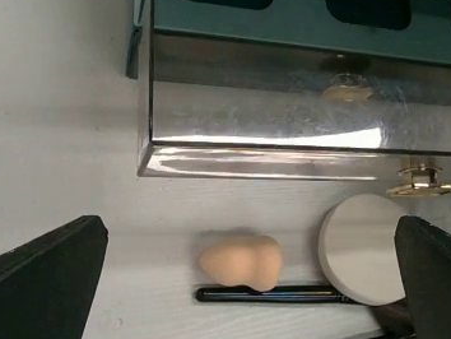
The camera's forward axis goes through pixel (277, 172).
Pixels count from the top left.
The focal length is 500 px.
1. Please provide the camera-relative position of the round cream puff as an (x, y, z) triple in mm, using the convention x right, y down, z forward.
(69, 72, 387)
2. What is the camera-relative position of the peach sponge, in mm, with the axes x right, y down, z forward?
(-26, 59, 342)
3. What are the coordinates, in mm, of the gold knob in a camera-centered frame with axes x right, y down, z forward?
(82, 4, 293)
